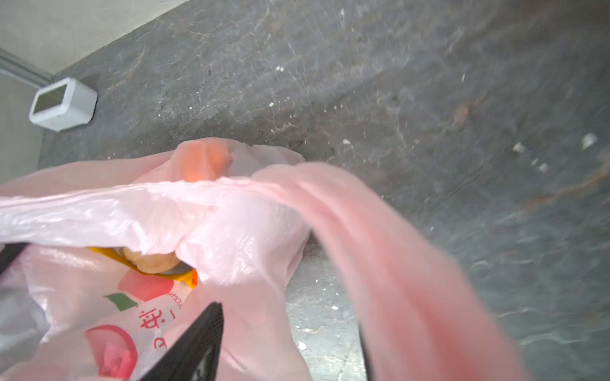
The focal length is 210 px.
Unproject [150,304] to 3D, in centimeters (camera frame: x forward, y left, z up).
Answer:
(20.5, 13.5, -10.2)

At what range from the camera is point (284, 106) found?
30.2 centimetres

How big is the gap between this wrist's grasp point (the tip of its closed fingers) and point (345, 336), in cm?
17.1

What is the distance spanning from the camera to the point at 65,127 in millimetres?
470

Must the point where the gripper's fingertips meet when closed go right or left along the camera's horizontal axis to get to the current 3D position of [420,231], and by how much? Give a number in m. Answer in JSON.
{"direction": "right", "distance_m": 0.133}

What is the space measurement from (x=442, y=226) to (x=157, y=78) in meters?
0.510

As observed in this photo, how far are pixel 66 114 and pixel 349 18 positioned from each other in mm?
553

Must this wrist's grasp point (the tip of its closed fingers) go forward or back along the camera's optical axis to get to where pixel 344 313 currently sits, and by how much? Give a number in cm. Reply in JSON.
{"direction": "forward", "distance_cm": 13.6}

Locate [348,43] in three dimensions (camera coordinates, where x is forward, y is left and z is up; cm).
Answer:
(28.4, -7.6, 18.4)

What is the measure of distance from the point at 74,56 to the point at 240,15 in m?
0.500

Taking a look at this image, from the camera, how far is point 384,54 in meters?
0.265

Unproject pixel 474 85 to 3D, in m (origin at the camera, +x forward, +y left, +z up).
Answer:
(0.226, -0.194, 0.105)

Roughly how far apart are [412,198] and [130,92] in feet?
1.750

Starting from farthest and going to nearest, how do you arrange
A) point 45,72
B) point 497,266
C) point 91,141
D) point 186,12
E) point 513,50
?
point 45,72
point 91,141
point 186,12
point 513,50
point 497,266

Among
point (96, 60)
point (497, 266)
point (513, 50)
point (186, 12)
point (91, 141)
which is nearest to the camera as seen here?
point (497, 266)

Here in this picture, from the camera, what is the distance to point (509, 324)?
7.29 inches

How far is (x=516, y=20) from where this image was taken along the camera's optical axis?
0.223 metres

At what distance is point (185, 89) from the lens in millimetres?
377

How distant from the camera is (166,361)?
2.54 inches

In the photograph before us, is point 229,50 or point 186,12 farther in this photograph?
point 186,12

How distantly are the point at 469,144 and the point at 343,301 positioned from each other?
202 millimetres

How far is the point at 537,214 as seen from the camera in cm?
19.1

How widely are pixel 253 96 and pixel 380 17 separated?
0.640ft

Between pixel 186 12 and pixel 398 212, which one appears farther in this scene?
pixel 186 12

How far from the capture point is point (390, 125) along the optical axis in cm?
24.8

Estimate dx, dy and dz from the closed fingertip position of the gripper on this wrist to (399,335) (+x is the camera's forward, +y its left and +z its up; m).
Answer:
(0.048, -0.073, -0.040)

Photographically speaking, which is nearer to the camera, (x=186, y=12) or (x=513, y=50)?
(x=513, y=50)
